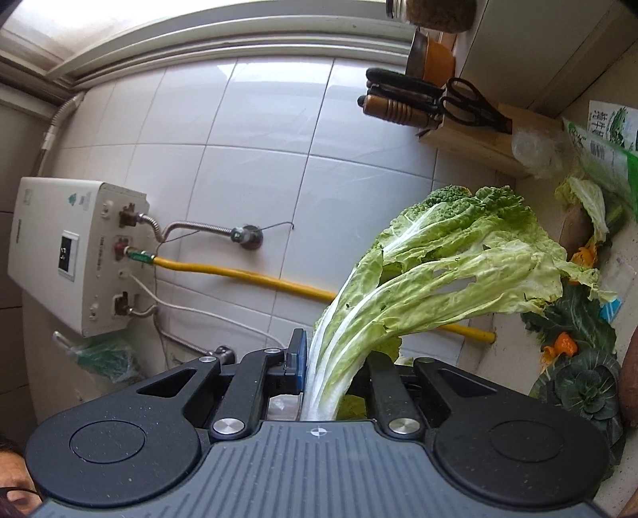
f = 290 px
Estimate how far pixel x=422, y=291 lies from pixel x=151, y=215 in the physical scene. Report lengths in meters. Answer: 0.692 meters.
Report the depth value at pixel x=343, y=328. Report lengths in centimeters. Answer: 9.7 centimeters.
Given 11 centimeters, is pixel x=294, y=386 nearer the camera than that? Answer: Yes.
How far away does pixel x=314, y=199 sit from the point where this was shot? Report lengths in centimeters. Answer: 54.9 centimeters.
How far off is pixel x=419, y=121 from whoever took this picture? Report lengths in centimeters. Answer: 34.1 centimeters.
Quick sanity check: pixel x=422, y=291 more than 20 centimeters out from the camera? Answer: No.
